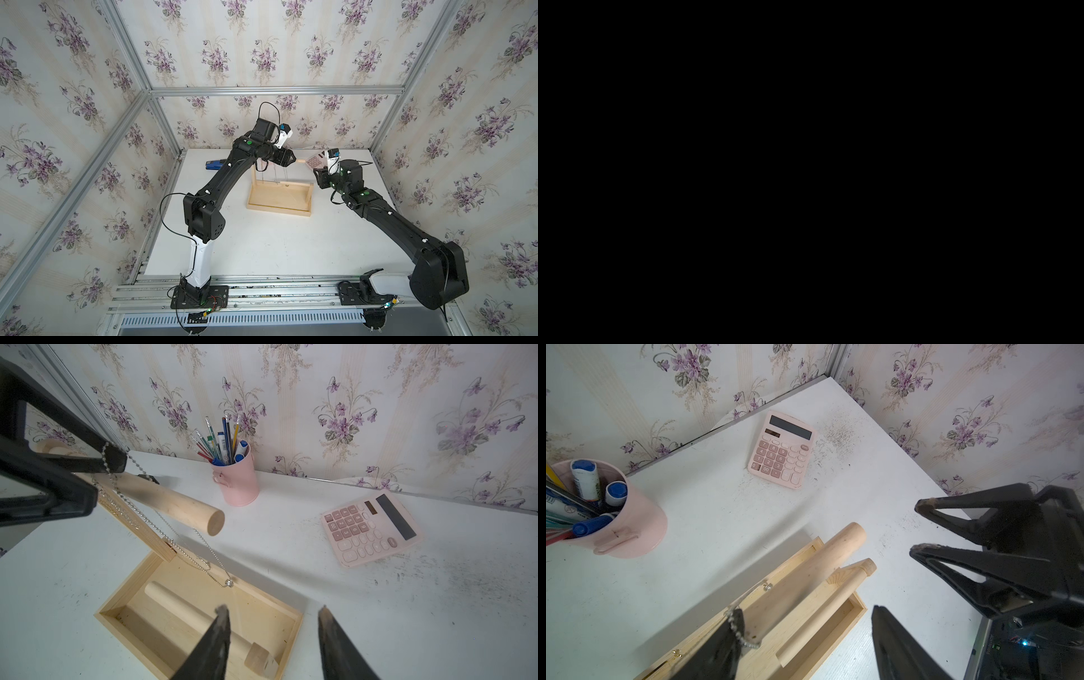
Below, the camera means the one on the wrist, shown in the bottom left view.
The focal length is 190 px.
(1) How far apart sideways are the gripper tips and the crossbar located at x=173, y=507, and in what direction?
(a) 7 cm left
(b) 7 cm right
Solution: a
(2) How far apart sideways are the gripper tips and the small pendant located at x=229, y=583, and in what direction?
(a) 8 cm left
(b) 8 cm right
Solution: a
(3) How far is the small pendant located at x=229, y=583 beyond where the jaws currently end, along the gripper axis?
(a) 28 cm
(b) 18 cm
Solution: b
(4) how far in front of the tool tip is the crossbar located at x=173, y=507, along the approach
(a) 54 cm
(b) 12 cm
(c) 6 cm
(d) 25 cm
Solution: c
